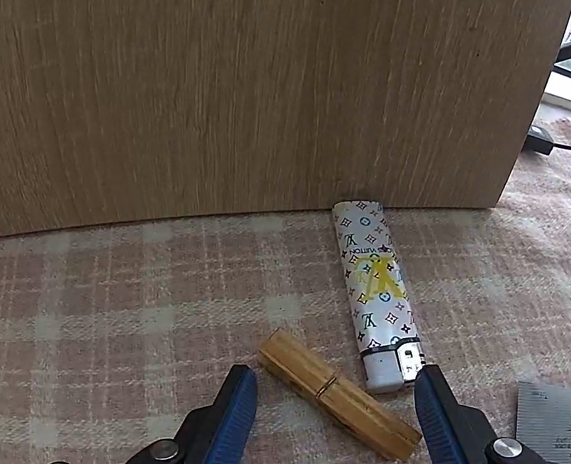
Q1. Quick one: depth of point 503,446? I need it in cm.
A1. 6.6

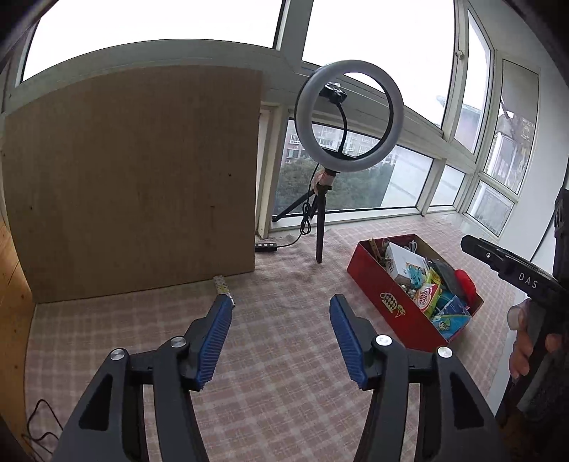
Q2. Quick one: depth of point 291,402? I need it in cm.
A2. 25.4

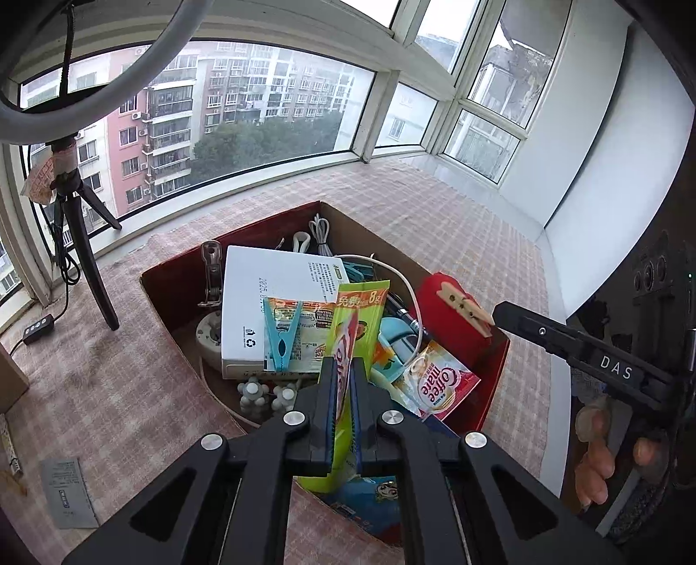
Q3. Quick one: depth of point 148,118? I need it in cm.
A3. 25.6

